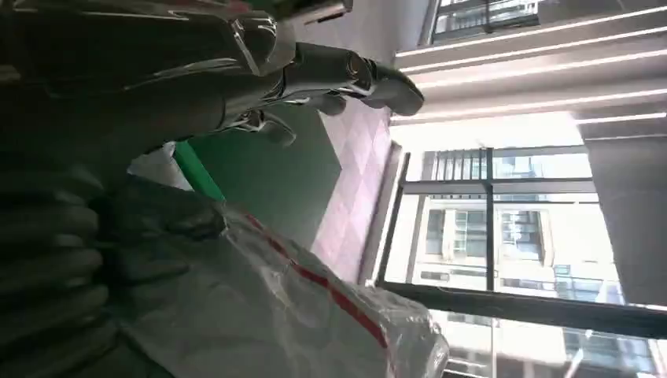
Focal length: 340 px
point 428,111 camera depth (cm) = 138.7
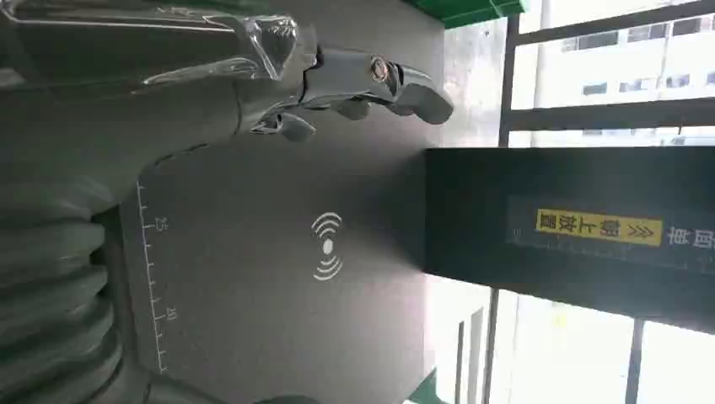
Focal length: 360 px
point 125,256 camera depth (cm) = 15.2
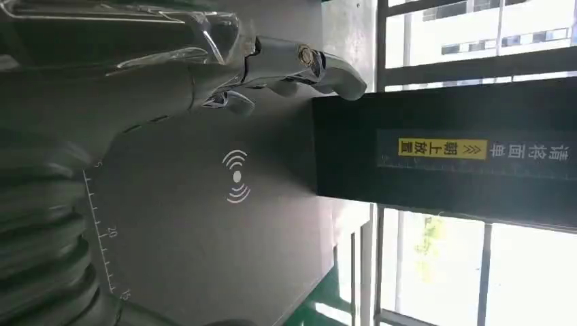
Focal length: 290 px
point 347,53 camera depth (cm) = 52.0
